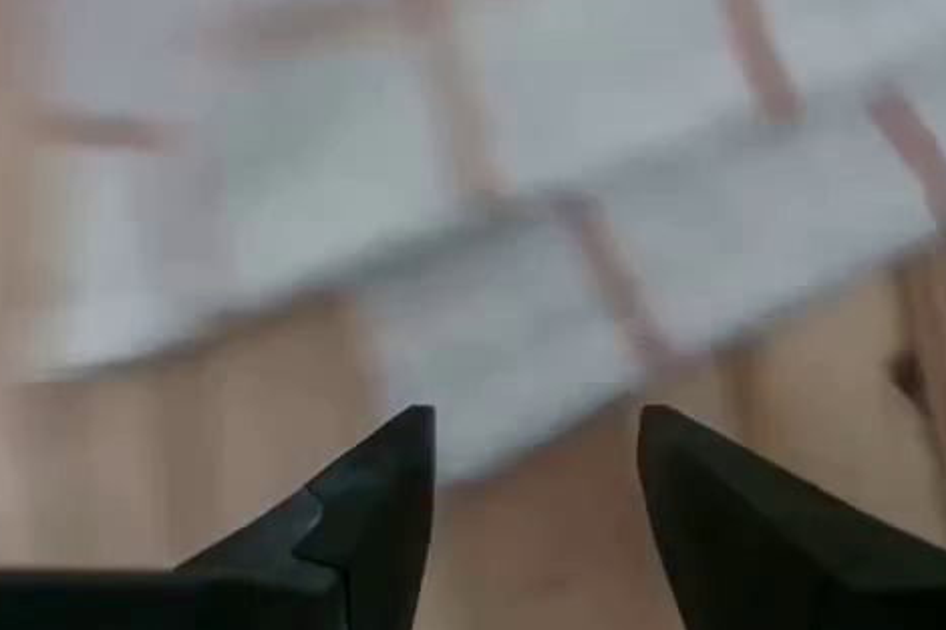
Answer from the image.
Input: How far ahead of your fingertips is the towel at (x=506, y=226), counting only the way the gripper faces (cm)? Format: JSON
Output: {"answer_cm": 3.2}
